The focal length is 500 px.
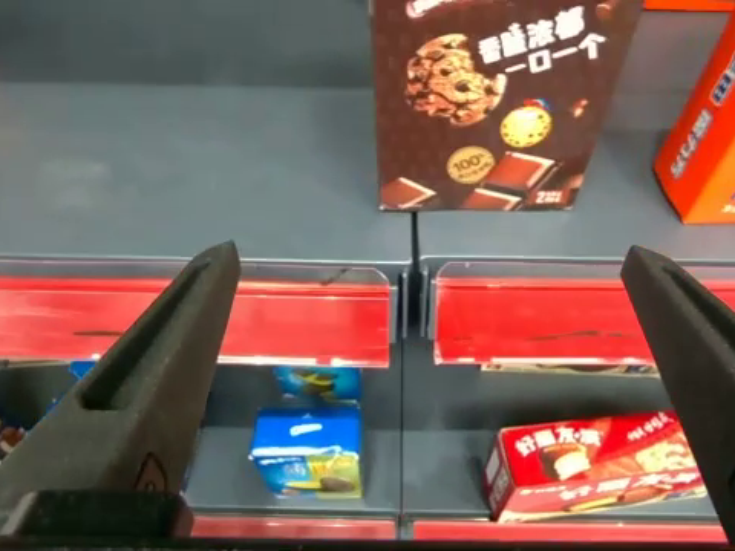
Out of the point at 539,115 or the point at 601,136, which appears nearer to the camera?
the point at 539,115

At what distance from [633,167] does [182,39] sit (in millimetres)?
289

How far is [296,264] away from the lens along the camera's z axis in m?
0.21

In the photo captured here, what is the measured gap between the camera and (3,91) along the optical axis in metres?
0.30

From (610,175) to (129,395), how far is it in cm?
22.8

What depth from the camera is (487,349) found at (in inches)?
8.31

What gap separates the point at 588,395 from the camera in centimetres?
58.0

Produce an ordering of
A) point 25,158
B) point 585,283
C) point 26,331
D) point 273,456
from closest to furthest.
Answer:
point 585,283
point 26,331
point 25,158
point 273,456

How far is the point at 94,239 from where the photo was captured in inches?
8.80

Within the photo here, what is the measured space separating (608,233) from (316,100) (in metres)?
0.17

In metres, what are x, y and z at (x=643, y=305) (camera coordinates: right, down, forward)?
(0.063, 0.007, 0.111)

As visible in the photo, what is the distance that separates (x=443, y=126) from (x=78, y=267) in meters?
0.16

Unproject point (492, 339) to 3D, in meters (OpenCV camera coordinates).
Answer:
(0.053, 0.027, 0.209)

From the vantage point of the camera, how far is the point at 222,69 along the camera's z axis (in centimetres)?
30.9

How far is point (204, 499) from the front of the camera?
0.53 meters

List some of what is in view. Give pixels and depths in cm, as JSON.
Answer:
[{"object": "brown box", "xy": [501, 92], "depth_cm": 17.8}]

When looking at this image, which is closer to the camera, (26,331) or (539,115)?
(539,115)

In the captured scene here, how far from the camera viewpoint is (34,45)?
0.34 m
